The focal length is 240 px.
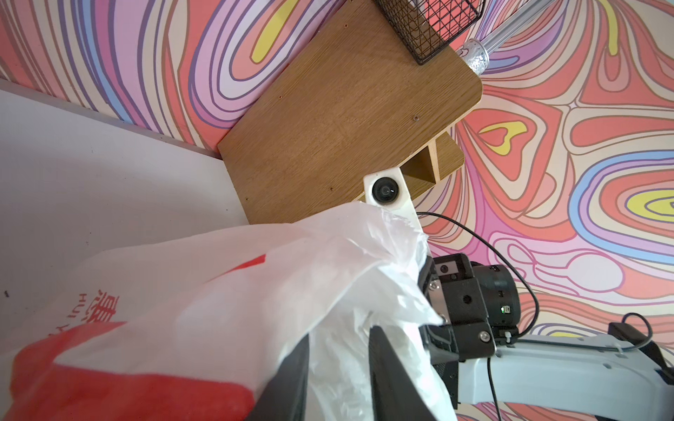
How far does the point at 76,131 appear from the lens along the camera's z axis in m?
0.276

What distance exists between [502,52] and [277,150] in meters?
0.693

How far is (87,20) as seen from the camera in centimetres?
26.4

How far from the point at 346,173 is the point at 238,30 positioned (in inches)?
10.12

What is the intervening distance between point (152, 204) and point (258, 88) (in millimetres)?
266

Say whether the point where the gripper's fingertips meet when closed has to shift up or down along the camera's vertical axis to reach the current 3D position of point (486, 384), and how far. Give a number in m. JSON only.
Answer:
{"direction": "down", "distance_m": 0.119}

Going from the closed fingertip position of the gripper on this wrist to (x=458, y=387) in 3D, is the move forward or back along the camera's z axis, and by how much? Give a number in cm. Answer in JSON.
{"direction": "forward", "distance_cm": 14.6}

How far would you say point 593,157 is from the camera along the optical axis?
553mm

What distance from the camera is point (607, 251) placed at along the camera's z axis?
52.8 cm

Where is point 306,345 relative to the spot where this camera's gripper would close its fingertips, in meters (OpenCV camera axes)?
(-0.010, -0.006, -0.013)

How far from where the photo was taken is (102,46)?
287 mm

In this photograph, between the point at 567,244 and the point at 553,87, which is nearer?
the point at 567,244

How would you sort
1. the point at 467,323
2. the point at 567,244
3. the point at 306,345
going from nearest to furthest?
the point at 306,345, the point at 467,323, the point at 567,244

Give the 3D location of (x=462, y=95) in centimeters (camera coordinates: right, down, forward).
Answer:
(15.7, -13.3, 30.1)

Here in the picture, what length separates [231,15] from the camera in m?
0.334

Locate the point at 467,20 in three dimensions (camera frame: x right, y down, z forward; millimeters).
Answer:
(164, -224, 301)

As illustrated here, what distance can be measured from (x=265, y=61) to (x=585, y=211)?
0.759m

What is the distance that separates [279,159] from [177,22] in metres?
0.212

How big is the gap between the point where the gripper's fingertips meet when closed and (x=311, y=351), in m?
0.016

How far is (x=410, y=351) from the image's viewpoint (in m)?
0.100

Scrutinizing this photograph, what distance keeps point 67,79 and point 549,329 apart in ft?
3.186

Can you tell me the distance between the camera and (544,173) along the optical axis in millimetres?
589

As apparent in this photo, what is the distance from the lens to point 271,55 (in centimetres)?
40.9

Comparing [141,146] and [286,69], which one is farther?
[286,69]

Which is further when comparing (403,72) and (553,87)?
(553,87)

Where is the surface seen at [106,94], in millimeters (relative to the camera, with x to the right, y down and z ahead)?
(-321, -145, 324)

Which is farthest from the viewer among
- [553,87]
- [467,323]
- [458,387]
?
[553,87]
